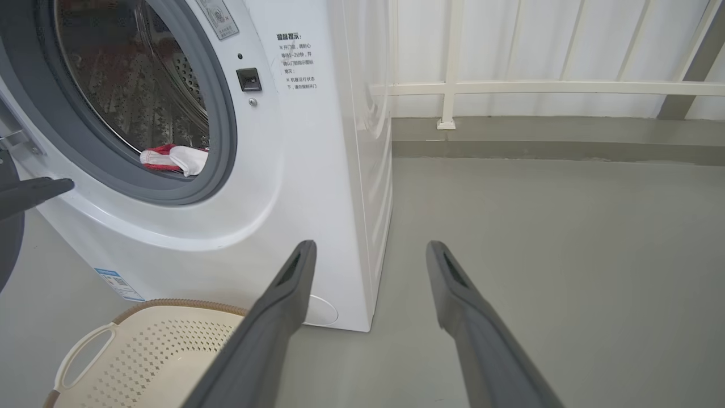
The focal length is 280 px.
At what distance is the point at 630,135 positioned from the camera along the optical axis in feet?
3.40

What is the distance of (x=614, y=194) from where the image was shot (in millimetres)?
872

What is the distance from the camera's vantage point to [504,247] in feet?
2.39

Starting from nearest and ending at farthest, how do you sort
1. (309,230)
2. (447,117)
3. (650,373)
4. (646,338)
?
(309,230) < (650,373) < (646,338) < (447,117)

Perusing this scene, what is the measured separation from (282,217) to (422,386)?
1.259 feet

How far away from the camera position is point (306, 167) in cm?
32.8

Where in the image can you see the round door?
[7,249]

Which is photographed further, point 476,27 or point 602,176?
point 476,27

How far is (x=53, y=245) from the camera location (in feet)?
2.89

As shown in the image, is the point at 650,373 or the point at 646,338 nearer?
the point at 650,373

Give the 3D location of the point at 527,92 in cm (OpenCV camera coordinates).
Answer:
(64.9, -44.0, 111.7)

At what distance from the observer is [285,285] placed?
0.08m

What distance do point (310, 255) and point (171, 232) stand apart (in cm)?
49.1

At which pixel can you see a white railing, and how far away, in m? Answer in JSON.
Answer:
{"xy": [510, 87], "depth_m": 1.115}

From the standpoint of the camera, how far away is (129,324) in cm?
46.6

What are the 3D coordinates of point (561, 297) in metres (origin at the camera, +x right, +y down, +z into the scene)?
(0.439, 0.207, 0.590)

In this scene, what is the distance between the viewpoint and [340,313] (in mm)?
501

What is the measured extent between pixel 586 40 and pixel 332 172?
1.22 metres

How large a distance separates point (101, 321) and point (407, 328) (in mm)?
736
